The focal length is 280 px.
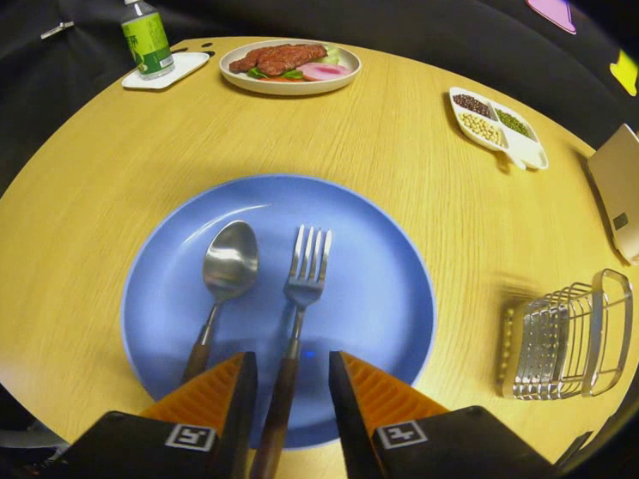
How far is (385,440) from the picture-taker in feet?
0.197

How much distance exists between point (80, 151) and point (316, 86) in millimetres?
325

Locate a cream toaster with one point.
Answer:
(633, 192)

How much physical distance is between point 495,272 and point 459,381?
112 millimetres

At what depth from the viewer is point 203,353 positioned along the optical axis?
0.149 metres

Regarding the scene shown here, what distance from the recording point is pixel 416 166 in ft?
0.875

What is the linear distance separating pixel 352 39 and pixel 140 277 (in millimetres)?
620

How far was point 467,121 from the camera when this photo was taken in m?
0.300

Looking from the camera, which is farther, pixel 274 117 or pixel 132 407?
pixel 274 117

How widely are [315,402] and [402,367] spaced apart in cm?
6.2

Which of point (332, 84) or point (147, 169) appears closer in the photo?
point (147, 169)

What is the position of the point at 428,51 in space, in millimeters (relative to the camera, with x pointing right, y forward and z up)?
(239, 427, 451)

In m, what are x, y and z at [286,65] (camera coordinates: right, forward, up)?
(-0.039, 0.314, 0.273)

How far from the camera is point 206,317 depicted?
17.6cm

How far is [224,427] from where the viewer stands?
0.228 ft

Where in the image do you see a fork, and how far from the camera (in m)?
[301, 304], 0.180 m

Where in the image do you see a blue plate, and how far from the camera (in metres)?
(374, 304), 0.189 metres

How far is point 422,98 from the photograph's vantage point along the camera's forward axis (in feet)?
1.122

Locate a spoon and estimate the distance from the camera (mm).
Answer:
(226, 278), 185 mm

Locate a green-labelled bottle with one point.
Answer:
(146, 36)

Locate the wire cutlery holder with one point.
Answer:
[567,338]

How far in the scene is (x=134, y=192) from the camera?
0.751 ft
